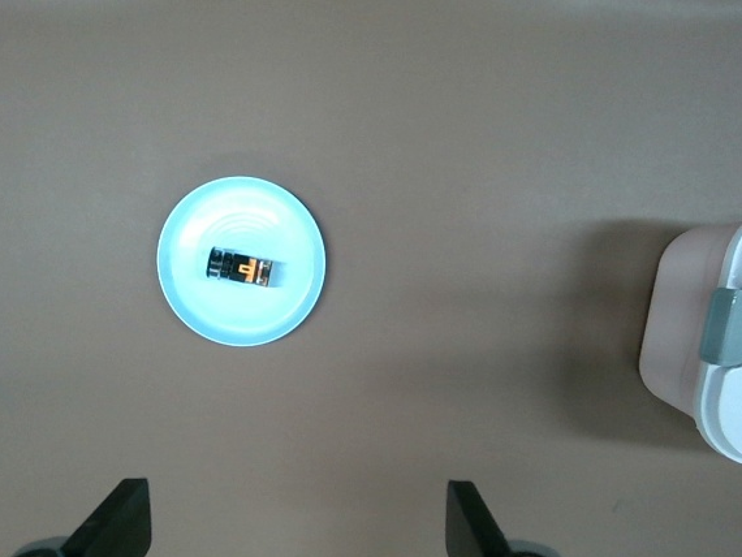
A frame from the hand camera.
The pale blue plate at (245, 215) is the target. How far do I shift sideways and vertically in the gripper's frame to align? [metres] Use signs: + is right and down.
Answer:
-0.083, -0.140
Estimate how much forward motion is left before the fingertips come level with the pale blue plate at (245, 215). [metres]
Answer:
0.407
